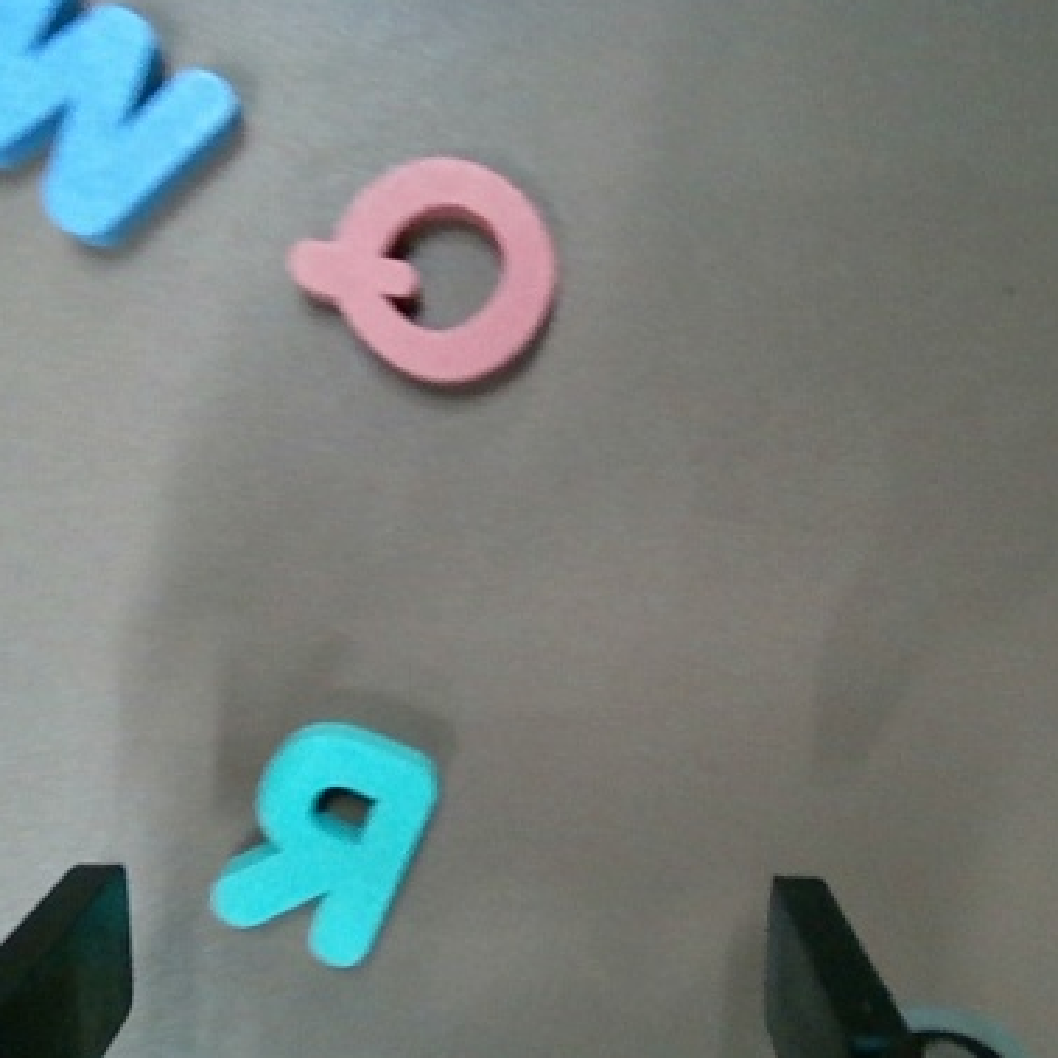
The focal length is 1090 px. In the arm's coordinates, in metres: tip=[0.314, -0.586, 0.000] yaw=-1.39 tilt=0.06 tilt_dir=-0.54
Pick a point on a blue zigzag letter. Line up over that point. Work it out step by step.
Blue zigzag letter: pixel (40, 71)
Going straight down, the gripper lands at: (451, 904)
Gap right in the image ≈ -0.057 m
Gap up in the image ≈ 0.129 m
Image right, in the arm's axes = (cos(yaw), sin(yaw)) = (cos(-1.39), sin(-1.39)) = (0.180, -0.984)
Image up, in the arm's axes = (-sin(yaw), cos(yaw)) = (0.984, 0.180)
Move = gap right × image right + gap up × image up = -0.057 × (0.180, -0.984) + 0.129 × (0.984, 0.180) = (0.117, 0.079) m
Goal = tip + move = (0.314, -0.586) + (0.117, 0.079) = (0.431, -0.507) m
Distance to move = √(0.117² + 0.079²) = 0.141 m
Lined up already (within 0.02 m)? 0.141 ≥ 0.02, so no
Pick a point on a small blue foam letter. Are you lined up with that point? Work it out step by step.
Small blue foam letter: pixel (314, 857)
Going straight down, the gripper lands at: (451, 904)
Gap right in the image ≈ -0.020 m
Gap up in the image ≈ 0.011 m
Image right, in the arm's axes = (cos(yaw), sin(yaw)) = (cos(-1.39), sin(-1.39)) = (0.180, -0.984)
Image up, in the arm's axes = (-sin(yaw), cos(yaw)) = (0.984, 0.180)
Move = gap right × image right + gap up × image up = -0.020 × (0.180, -0.984) + 0.011 × (0.984, 0.180) = (0.007, 0.022) m
Goal = tip + move = (0.314, -0.586) + (0.007, 0.022) = (0.321, -0.564) m
Distance to move = √(0.007² + 0.022²) = 0.023 m
Lined up (within 0.02 m)? 0.023 ≥ 0.02, so no
